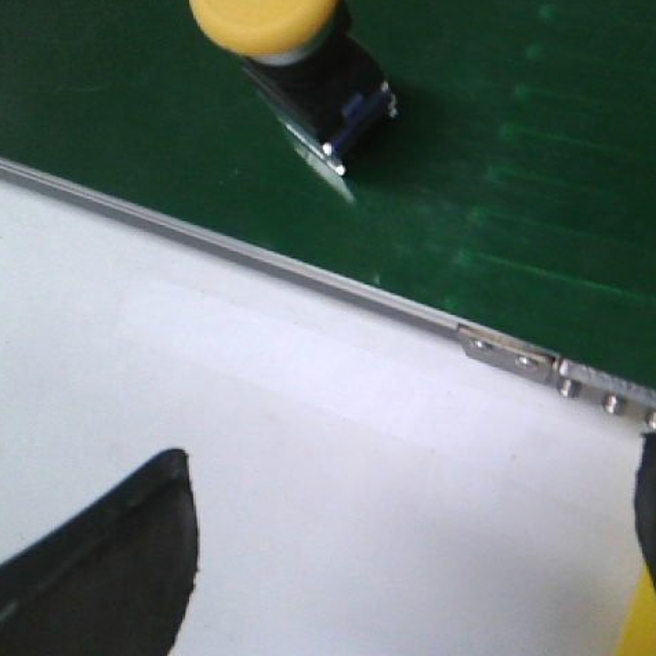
- The green belt at x=594, y=171 — how far ahead of the fingertips along the approach axis in millimetres? Number only.
= 125
- How far must the end effector travel sideways and vertically to aim directly at the green belt at x=594, y=171 in millimetres? Number only. Positive means left and up.
= -56, 35
